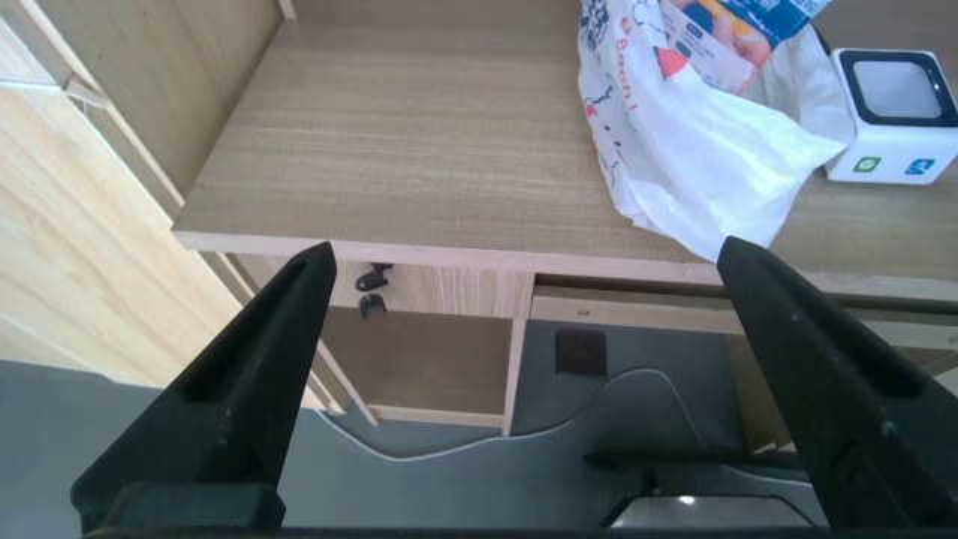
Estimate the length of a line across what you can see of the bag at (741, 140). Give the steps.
Real span ≈ 20.7 cm
Edges: (585, 113), (832, 157)
Span in pixels = √((832 − 585)² + (157 − 113)²) = 251 px
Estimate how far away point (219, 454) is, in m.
0.07
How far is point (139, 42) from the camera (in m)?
0.40
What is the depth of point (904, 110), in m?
0.41
